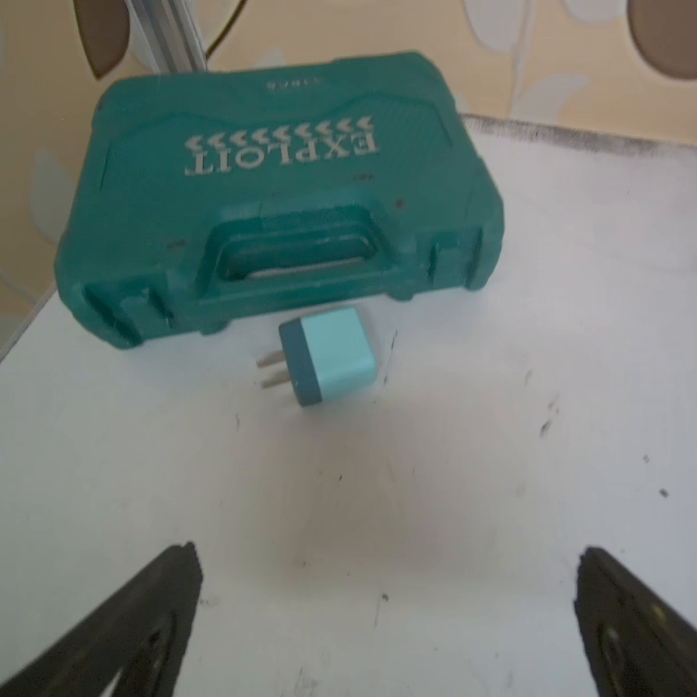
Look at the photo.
Straight-line range from the fingertips to the light blue plug adapter: twelve centimetres.
In the gripper's forward direction, the gap from the tips to the teal tool case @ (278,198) measures seventeen centimetres.
With respect to the fingers, the teal tool case is located on the left.
Judging by the wrist camera, the tool tip reaches alignment with the teal tool case by moving up.
